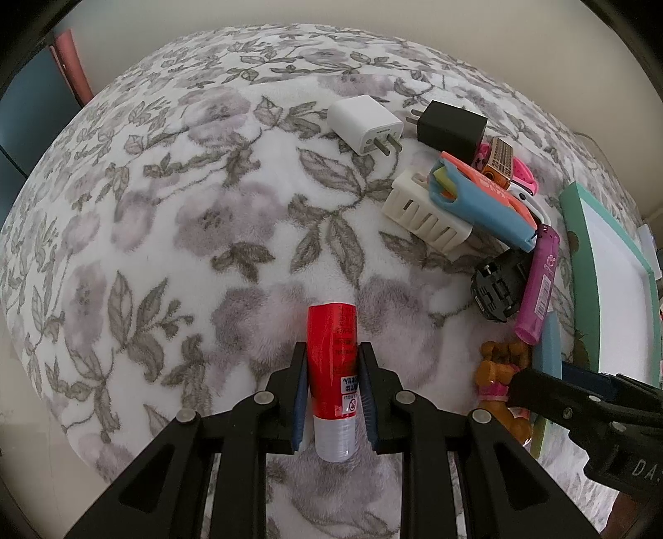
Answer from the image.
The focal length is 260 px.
> Find the distance between the floral blanket at <174, 216> and the camera. Tell me briefly.
Somewhere near 5.7 inches.
> Given point <256, 406> and the red glue stick at <334, 375>, return the one farther from the camera. Tell me briefly.
It would be the red glue stick at <334, 375>.
> Checking: how far is point <323, 311> from my camera right now? Tell me briefly.
4.2 inches.
> For this image, determine the depth of point <469, 342>. Tell me briefly.
Point <469, 342> sits about 5.1 inches away.
> From the camera, how far is point <338, 407>? Tell me briefly.
I'd estimate 3.9 inches.
> Report the depth value at point <329, 316>. Tell me briefly.
Estimated at 4.2 inches.
> Compute the depth of point <176, 212> in camera coordinates. Tell me briefly.
Point <176, 212> sits about 5.7 inches away.
